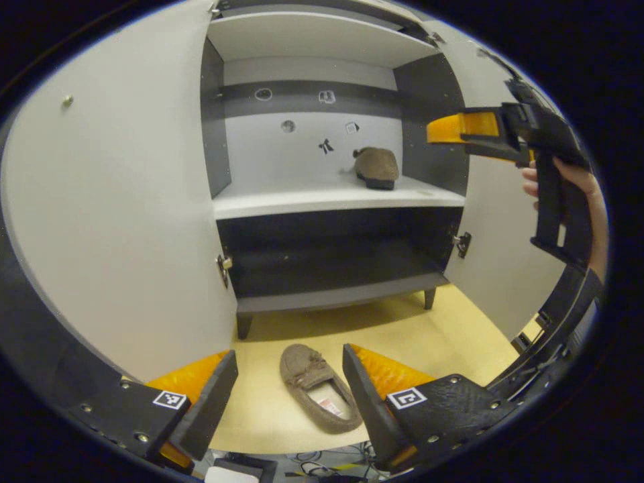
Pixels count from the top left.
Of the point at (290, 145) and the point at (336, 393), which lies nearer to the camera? point at (336, 393)
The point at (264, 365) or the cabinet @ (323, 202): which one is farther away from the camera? point at (264, 365)
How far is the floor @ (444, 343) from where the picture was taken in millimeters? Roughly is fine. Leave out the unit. 364
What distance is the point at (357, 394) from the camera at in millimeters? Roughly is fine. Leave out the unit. 91
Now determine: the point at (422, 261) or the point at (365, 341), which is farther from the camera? point at (422, 261)
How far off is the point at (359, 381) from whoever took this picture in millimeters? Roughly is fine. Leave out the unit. 94
